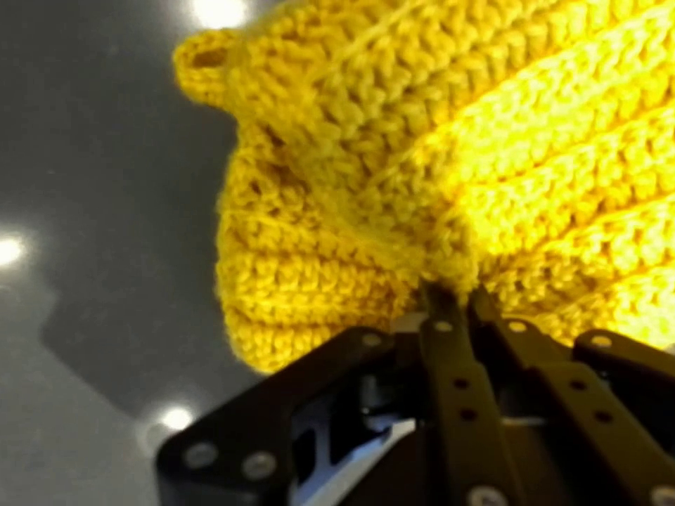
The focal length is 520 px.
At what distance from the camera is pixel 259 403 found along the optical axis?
0.320ft

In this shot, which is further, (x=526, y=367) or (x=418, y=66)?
(x=418, y=66)

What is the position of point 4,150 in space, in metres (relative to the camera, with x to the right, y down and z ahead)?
(-0.120, -0.037, 0.193)

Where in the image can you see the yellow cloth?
[515,161]

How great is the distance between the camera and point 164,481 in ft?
0.26

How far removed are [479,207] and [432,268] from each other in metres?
0.02

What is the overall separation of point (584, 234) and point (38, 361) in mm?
214

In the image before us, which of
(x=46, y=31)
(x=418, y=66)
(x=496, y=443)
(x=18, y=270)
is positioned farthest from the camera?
(x=18, y=270)

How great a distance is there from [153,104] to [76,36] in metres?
0.03

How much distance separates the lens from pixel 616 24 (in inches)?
5.17

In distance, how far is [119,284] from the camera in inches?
8.15

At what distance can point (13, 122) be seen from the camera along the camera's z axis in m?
0.19

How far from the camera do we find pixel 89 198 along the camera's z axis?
19.7 cm

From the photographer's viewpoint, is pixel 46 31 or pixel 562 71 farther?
pixel 46 31

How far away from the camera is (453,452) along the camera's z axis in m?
0.08

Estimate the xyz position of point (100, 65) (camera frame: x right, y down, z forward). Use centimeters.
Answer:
(-8.2, -6.5, 18.2)

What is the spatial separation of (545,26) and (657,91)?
0.123 ft

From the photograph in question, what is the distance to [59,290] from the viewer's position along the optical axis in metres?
0.21
